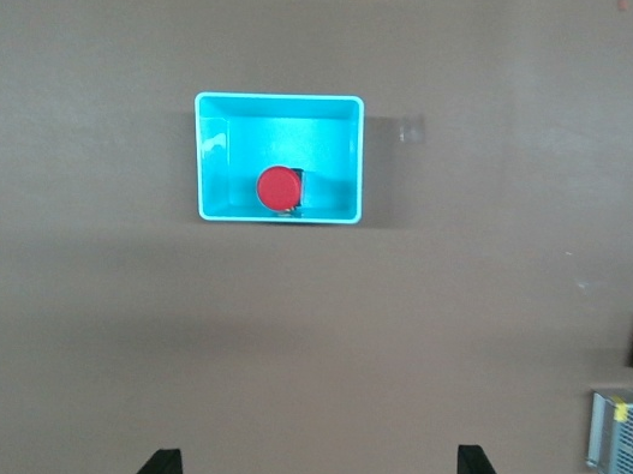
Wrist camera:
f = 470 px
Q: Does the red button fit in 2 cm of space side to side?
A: no
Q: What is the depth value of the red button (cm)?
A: Estimated at 41.0 cm.
